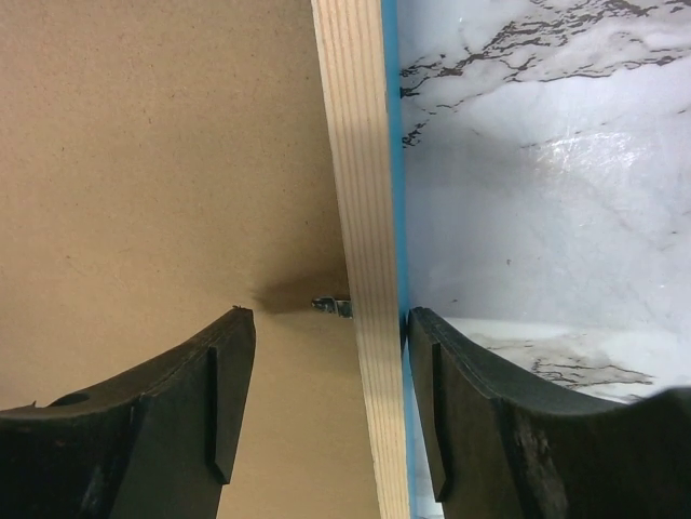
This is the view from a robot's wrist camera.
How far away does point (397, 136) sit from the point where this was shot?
Maybe 0.117 m.
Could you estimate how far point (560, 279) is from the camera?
Looks like 0.135 m.
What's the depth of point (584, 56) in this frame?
Depth: 0.101 m.
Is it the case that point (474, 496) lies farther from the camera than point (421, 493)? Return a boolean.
False
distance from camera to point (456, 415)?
I'd estimate 0.087 m.
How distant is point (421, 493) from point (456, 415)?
Roughly 0.148 m in a straight line.
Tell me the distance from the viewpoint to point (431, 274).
The camera is 0.146 m from point (431, 274).
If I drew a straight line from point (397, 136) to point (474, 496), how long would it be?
roughly 0.088 m
